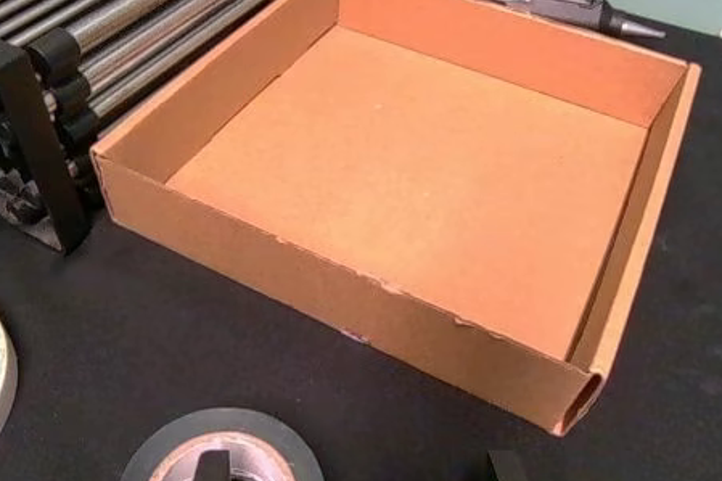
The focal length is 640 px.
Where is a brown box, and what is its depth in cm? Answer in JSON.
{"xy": [431, 166], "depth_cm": 30.3}
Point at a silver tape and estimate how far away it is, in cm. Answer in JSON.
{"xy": [270, 456], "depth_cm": 19.5}
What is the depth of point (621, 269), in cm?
22.4
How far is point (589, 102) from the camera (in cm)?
33.8
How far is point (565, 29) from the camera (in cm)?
32.1
